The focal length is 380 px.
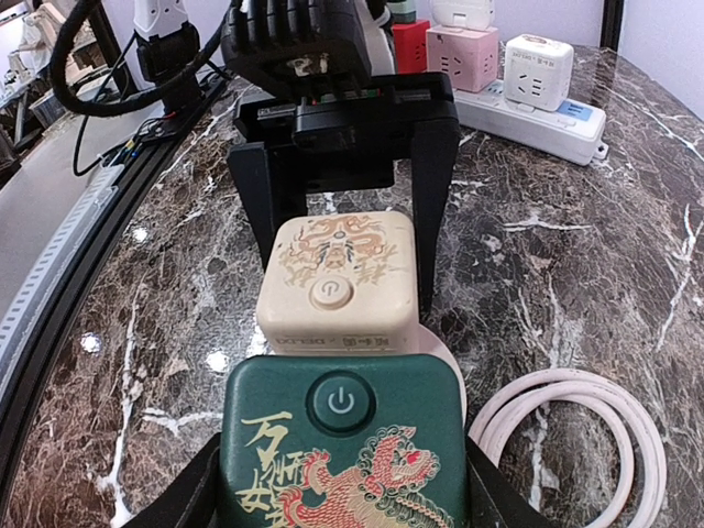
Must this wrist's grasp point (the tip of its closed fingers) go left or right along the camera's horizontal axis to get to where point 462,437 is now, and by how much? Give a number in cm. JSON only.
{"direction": "right", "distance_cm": 2.7}

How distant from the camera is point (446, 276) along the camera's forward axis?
233mm

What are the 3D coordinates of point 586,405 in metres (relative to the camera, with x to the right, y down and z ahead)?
(0.128, 0.073, 0.159)

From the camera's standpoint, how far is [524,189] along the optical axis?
0.900 ft

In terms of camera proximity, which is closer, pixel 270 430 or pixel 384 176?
pixel 270 430

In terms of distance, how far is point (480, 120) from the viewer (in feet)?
1.08

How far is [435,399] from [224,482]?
0.166 ft

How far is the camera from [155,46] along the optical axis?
15.67 inches

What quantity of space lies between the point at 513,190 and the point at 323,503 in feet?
0.90

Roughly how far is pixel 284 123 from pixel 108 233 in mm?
276

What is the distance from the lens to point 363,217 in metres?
0.15

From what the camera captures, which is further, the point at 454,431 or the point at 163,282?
the point at 163,282

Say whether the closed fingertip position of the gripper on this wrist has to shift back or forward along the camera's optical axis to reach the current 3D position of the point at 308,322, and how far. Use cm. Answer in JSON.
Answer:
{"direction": "forward", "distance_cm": 2.8}

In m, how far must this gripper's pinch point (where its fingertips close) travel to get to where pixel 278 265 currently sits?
0.07

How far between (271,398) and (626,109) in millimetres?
503

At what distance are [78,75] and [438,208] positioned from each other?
4.697 ft

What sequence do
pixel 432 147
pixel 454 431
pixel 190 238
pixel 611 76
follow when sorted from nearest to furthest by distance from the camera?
pixel 454 431 → pixel 432 147 → pixel 190 238 → pixel 611 76

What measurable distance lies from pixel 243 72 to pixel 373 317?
86 mm

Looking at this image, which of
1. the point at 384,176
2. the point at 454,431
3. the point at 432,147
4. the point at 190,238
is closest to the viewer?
the point at 454,431

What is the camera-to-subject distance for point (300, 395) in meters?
0.08

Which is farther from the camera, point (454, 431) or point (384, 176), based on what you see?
point (384, 176)

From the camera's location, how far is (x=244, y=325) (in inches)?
9.23

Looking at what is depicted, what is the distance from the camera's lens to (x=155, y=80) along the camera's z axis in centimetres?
44.5

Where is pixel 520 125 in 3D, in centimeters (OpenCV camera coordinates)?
(16.4, -12.7, 30.2)

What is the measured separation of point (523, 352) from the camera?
0.19 m

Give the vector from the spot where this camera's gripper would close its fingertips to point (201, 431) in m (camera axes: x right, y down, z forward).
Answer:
(-0.079, 0.042, 0.095)

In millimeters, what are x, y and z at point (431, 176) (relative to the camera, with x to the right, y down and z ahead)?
(37, -37, 150)
